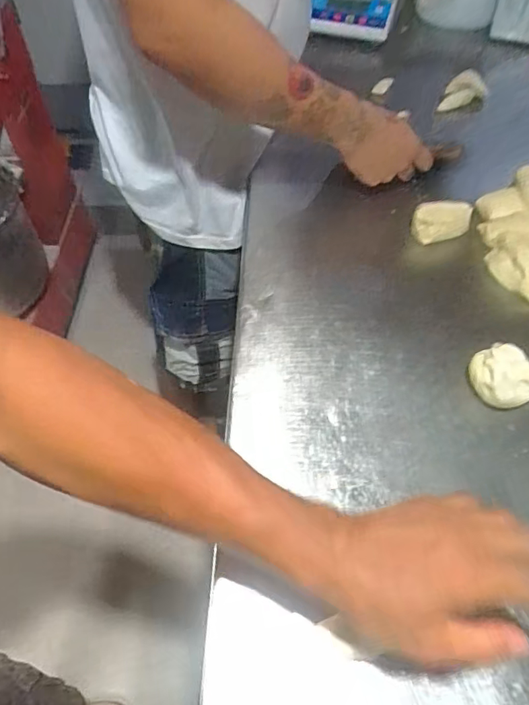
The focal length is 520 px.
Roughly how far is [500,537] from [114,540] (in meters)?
1.034

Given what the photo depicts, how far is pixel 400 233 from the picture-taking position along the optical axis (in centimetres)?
65.1

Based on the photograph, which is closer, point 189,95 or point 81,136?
point 189,95

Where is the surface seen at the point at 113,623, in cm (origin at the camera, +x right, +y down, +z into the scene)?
(-32.4, 58.0, 111.4)

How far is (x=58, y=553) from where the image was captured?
115.3 cm

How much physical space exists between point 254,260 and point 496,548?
42.5 centimetres

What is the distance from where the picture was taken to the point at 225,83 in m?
0.516

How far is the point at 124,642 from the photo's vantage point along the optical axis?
1097 millimetres

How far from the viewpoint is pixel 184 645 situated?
108.8 cm

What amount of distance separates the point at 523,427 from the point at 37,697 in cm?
59.4

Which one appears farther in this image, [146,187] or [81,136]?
[81,136]

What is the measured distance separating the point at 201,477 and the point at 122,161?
0.620 meters

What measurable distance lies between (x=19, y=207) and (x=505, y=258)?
42.74 inches

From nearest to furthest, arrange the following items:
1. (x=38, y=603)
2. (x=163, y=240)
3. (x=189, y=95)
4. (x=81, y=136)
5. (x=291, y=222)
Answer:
(x=189, y=95) < (x=291, y=222) < (x=163, y=240) < (x=38, y=603) < (x=81, y=136)

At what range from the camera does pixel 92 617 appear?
3.670 feet

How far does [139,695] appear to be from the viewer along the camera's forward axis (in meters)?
1.044

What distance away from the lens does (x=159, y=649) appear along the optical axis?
108.8 centimetres

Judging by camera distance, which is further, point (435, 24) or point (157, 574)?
point (157, 574)

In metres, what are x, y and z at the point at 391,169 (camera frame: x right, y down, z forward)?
(0.160, -0.232, 0.658)

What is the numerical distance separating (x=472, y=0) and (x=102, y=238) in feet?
4.004

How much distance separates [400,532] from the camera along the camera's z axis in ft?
1.031

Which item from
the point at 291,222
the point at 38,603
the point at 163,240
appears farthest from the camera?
the point at 38,603

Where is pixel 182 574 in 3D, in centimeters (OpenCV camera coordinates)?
(-18.1, 48.8, 114.4)
